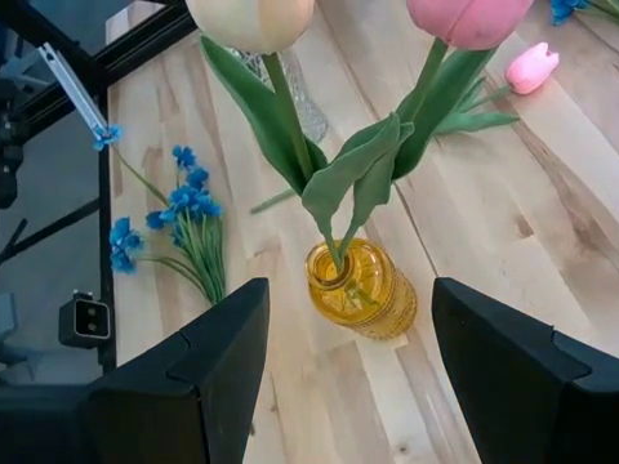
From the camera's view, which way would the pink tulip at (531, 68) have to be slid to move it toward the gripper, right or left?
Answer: left
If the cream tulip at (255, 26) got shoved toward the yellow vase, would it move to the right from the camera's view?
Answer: yes
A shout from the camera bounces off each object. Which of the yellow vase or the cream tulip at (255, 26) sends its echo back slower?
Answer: the yellow vase
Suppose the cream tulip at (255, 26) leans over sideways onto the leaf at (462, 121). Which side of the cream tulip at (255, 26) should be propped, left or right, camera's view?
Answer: right
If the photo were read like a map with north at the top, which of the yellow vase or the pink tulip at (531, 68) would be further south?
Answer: the yellow vase
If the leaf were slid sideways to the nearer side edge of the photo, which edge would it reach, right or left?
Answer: right
